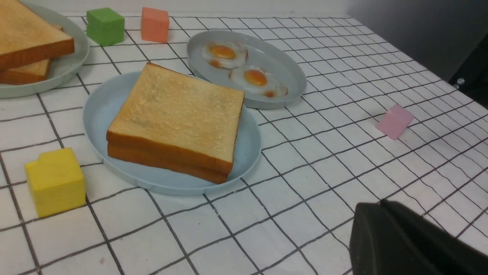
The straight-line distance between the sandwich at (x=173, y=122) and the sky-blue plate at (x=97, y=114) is 90 millimeters.
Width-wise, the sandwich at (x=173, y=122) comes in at 120 millimeters.
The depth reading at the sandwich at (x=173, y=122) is 349 millimeters.
